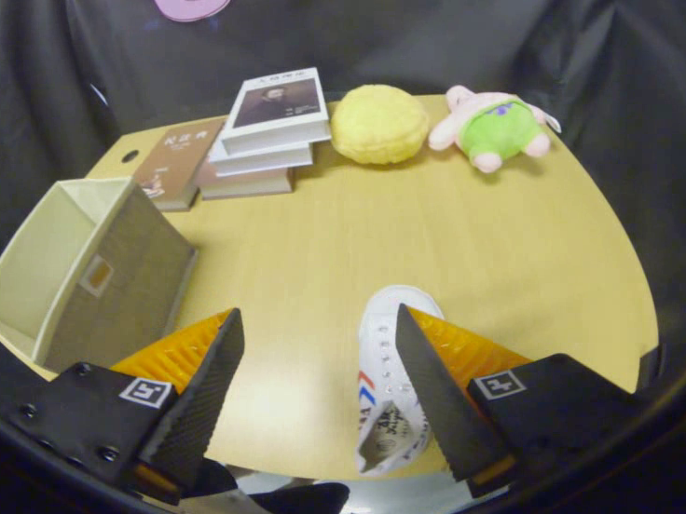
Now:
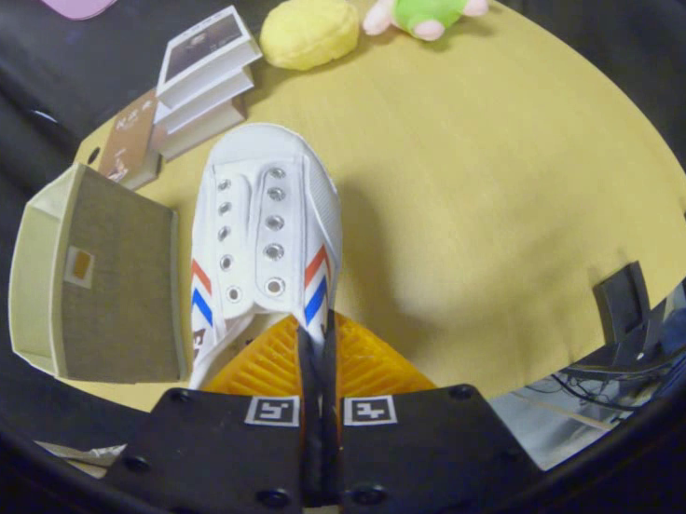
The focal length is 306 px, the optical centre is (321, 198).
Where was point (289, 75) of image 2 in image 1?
[344, 163]
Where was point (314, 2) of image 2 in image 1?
[394, 99]
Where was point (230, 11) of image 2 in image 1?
[313, 74]
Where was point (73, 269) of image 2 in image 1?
[90, 276]
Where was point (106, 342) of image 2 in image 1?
[93, 349]
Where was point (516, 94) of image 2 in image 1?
[538, 238]
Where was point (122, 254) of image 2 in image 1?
[137, 277]
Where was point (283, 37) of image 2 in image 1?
[356, 128]
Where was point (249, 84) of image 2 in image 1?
[308, 160]
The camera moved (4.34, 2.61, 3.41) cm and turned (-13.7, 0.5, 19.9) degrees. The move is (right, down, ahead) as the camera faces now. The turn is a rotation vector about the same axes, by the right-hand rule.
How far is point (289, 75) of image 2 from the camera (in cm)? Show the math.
In image 1: (344, 163)
Lens distortion: too large to triangulate
Estimated depth ≈ 46.2 cm
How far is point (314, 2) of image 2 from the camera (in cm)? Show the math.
In image 1: (394, 99)
Lens distortion: too large to triangulate
Estimated depth ≈ 38.6 cm
